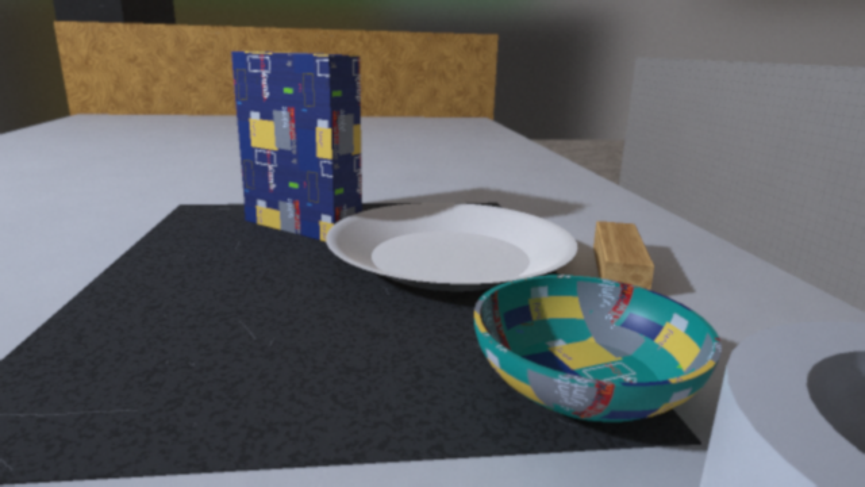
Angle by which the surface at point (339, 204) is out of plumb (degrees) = 0
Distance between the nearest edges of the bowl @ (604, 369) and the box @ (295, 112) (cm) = 16.4
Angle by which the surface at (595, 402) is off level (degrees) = 69
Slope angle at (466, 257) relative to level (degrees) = 0
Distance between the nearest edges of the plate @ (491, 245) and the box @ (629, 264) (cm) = 1.4
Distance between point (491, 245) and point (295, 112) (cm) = 15.4
